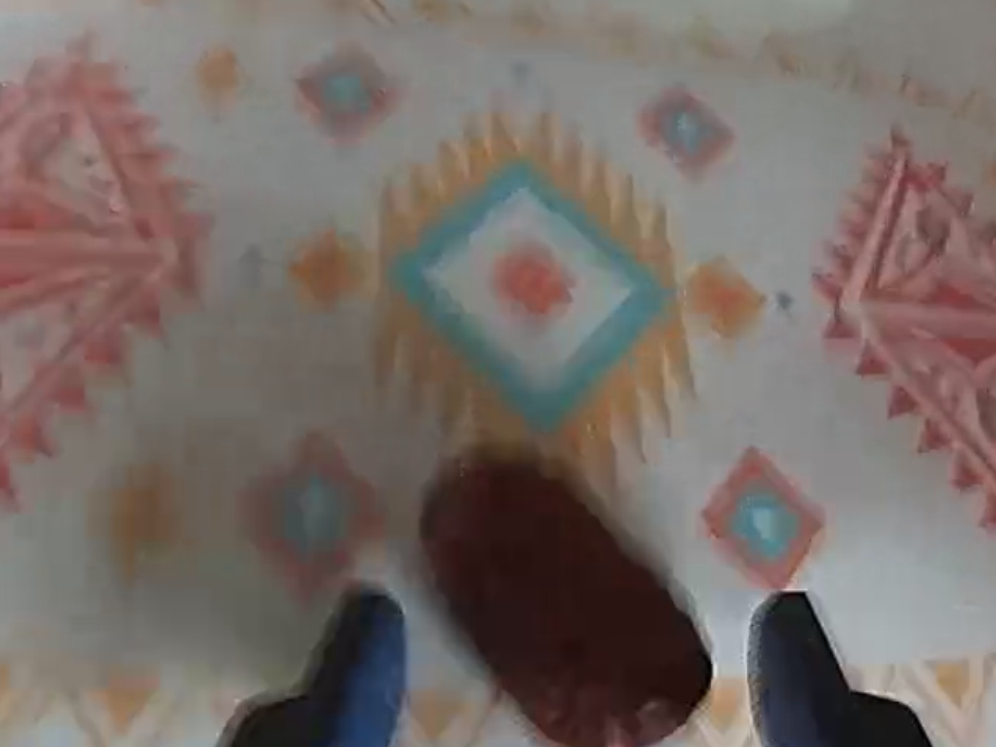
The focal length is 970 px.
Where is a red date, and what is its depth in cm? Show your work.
Location: (562, 603)
Opposite edges: (439, 473), (671, 736)
Size in the image = √((671 − 439)² + (736 − 473)²) = 351 px
Real size ≈ 4.5 cm
Depth = focal length × real size / size in the image = 970 × 4.5 / 351 = 12.4 cm
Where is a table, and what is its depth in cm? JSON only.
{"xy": [116, 564], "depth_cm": 12.3}
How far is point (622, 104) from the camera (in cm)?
19.9
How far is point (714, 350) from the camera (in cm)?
17.0
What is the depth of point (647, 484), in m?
0.15
